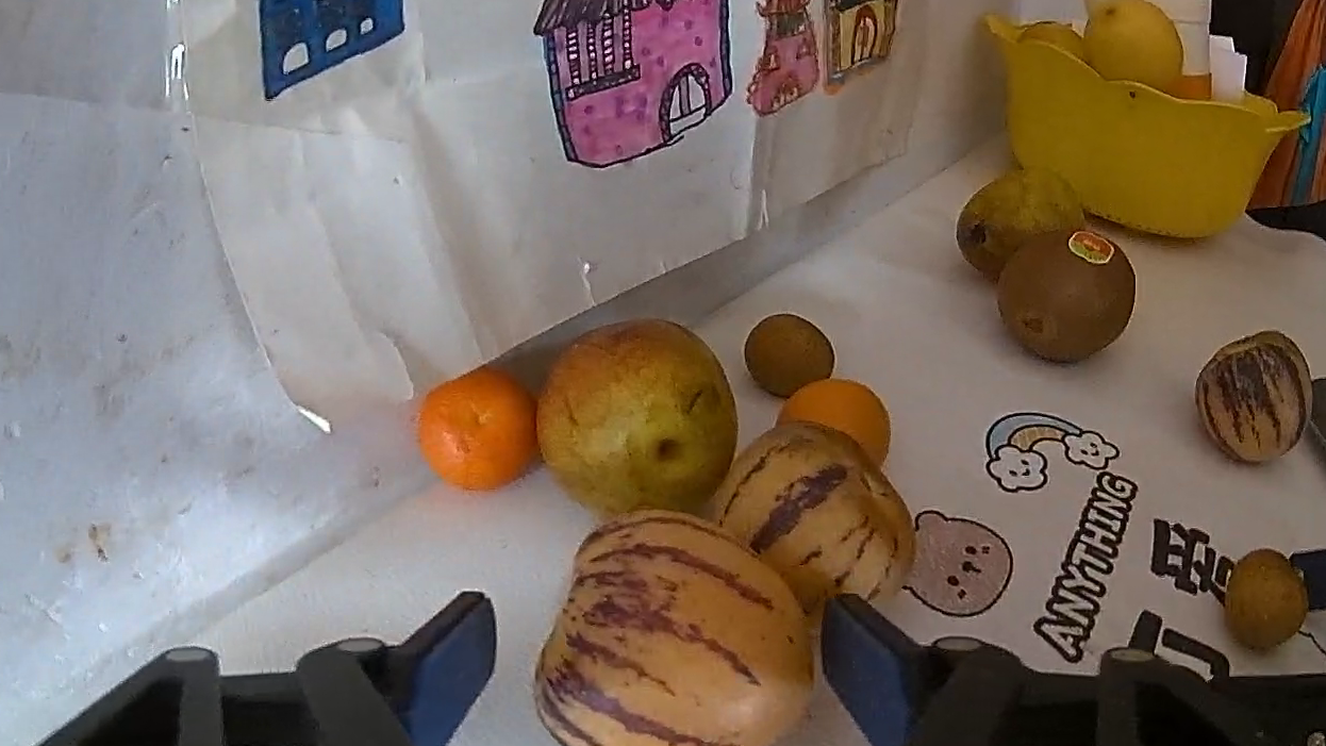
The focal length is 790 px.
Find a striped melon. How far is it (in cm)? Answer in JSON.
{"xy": [677, 665], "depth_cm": 12.6}
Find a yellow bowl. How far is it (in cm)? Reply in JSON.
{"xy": [1149, 161], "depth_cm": 35.2}
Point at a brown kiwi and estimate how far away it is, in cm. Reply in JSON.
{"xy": [1066, 291], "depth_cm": 26.3}
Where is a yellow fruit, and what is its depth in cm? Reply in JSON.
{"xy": [1131, 40], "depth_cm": 31.1}
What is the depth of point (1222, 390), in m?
0.226
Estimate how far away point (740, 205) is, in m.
0.271
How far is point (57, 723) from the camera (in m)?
0.142
